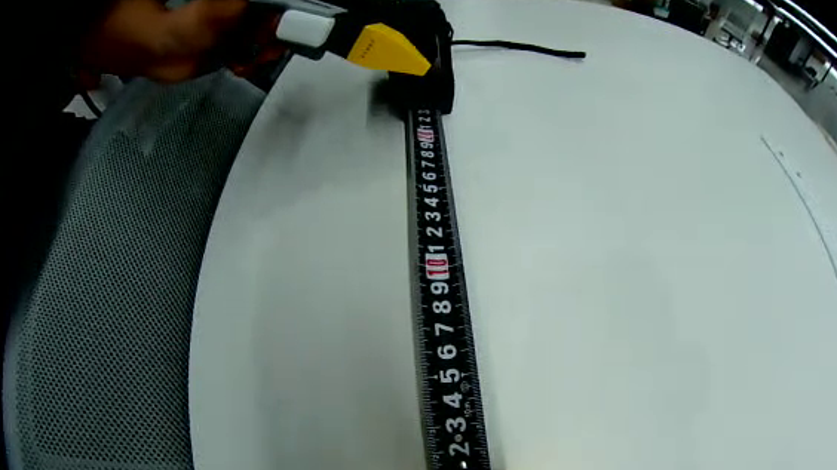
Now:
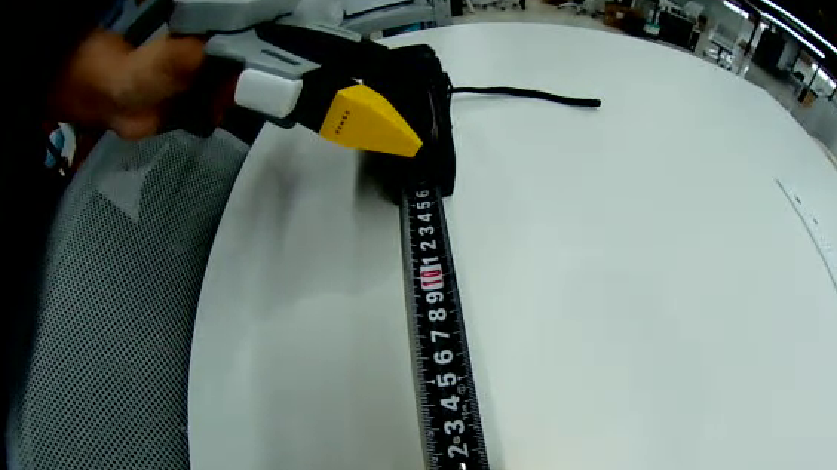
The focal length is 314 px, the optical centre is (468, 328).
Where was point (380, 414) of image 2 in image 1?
[377, 276]
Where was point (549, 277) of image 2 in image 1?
[532, 173]
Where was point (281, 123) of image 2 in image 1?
[311, 55]
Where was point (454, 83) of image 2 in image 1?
[456, 36]
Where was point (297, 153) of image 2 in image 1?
[313, 91]
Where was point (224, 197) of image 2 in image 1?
[241, 135]
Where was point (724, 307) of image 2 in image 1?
[699, 216]
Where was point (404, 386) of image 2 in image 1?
[401, 251]
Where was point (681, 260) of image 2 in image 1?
[656, 173]
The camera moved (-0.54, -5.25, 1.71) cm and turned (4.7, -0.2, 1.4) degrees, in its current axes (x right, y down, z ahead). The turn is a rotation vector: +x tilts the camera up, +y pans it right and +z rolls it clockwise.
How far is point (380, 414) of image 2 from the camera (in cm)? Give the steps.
In image 1: (377, 276)
Lens distortion: small
Without the rotation = (377, 276) rotated by (-4.7, 0.2, -1.4) degrees = (378, 304)
Disparity in y = 304 − 414 = -110 px
Pixels from centre = 304 − 328 = -24 px
Depth = (focal length × move down − pixels from centre × move ahead) ÷ disparity = (314 × (-5.25) − (-24) × 1.71) ÷ (-110) = (-1648.5 − (-41.04)) ÷ (-110) = -1607.46 ÷ (-110) = 14.6 cm
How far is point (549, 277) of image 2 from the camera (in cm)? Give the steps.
In image 1: (532, 173)
Lens distortion: too large to triangulate
Depth by eye ≈ 15.7 cm
